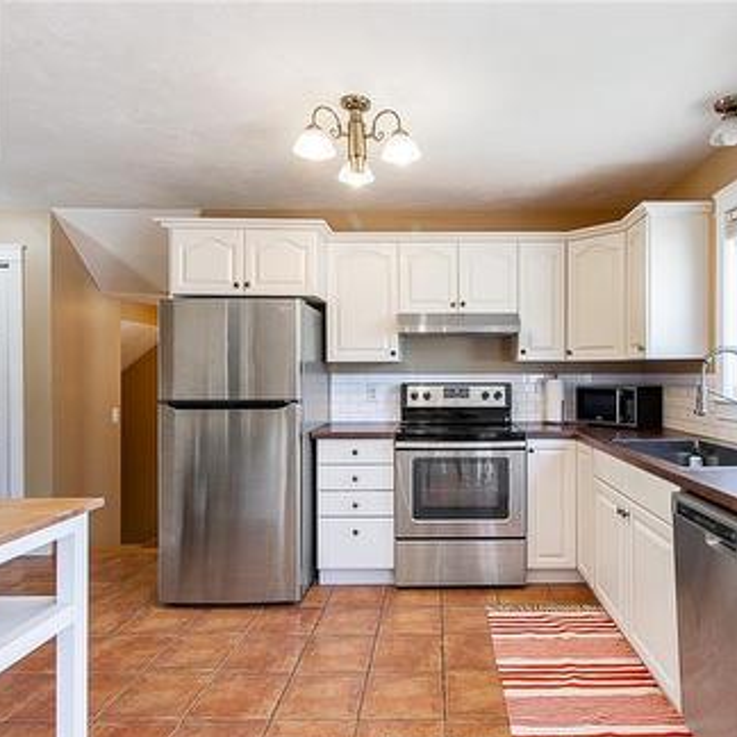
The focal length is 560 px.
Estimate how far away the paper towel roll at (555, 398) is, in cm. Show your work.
Endpoints: (554, 378), (553, 423)
Actual size ≈ 29.3 cm
Apparent size = √((554 − 553)² + (423 − 378)²) = 45 px
Depth = focal length × actual size / apparent size = 560 × 29.3 / 45 = 364.6 cm
